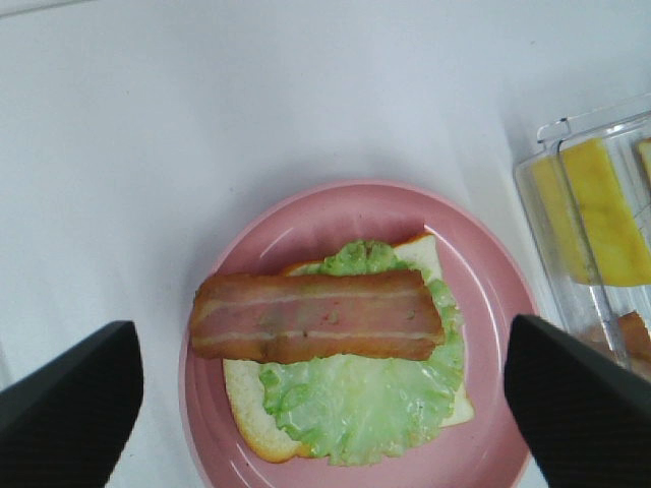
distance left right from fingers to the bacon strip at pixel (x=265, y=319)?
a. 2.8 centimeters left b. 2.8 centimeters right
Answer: a.
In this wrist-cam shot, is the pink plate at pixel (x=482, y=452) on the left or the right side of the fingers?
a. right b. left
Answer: a.
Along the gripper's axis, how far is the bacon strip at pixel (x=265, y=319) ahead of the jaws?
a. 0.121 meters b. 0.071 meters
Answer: a.
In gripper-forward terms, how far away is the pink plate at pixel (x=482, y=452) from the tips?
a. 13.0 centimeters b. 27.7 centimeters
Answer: a.
